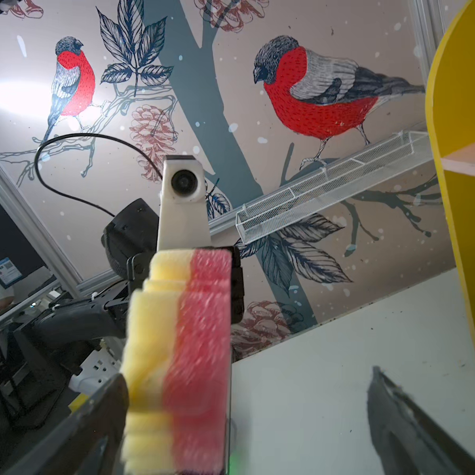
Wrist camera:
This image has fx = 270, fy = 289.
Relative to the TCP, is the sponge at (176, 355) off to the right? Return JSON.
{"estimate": false}
